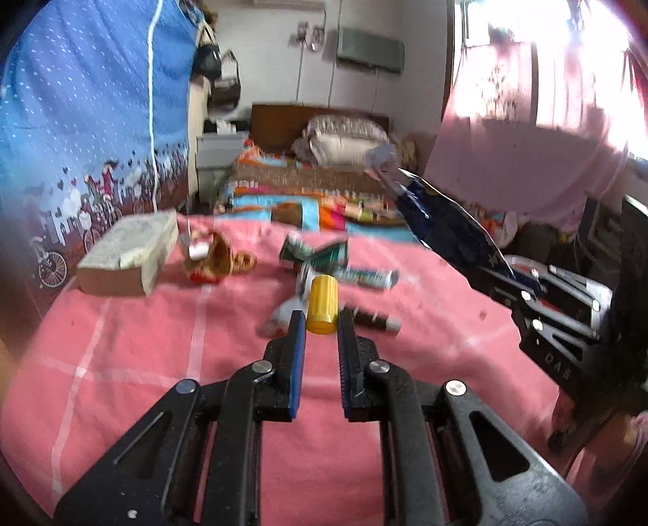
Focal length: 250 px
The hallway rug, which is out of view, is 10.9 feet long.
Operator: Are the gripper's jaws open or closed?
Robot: The gripper's jaws are open.
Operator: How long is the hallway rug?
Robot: The hallway rug is 10.9 feet long.
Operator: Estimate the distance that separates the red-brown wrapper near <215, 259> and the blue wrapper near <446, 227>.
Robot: 0.190 metres
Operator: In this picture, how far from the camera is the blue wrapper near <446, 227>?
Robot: 0.156 metres
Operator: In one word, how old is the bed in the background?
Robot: Unknown
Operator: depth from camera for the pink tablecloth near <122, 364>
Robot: 0.121 metres
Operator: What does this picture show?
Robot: A black two-jaw gripper reaches over a pink cloth with assorted small items on it, in a room with a bed and a curtained window.
